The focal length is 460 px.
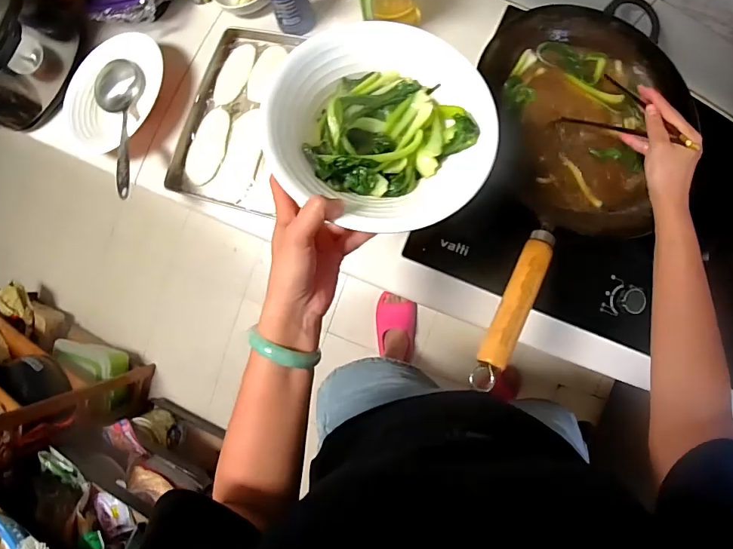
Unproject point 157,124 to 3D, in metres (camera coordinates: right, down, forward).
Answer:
(-0.356, -0.245, 0.689)

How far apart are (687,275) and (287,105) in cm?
41.4

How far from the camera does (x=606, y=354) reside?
596 millimetres

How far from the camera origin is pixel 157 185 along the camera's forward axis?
2.178 ft

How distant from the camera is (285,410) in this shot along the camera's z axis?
0.379 metres

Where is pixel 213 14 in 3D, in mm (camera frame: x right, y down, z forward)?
(-285, -450, 691)

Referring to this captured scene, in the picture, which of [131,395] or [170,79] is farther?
[131,395]

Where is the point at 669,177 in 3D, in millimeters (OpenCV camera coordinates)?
(304, -100, 388)

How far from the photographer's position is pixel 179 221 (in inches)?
57.94

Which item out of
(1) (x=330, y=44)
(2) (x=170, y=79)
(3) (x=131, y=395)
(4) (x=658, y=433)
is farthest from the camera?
(3) (x=131, y=395)

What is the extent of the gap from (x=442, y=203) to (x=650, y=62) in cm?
41.1

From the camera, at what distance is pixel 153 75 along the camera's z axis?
64.7 cm

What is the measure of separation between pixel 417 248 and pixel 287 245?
312 millimetres

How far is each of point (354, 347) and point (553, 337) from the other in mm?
920

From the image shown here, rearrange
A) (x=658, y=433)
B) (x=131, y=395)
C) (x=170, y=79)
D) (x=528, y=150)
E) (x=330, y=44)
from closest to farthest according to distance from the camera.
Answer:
(x=658, y=433)
(x=330, y=44)
(x=528, y=150)
(x=170, y=79)
(x=131, y=395)

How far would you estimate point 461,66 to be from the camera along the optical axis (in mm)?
410

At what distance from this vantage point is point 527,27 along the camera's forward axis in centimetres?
52.3

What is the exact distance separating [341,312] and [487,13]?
1.021m

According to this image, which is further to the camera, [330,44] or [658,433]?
[330,44]

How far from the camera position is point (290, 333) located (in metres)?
0.380

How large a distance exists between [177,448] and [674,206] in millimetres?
1420

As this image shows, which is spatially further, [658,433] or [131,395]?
[131,395]

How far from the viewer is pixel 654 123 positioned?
1.343ft
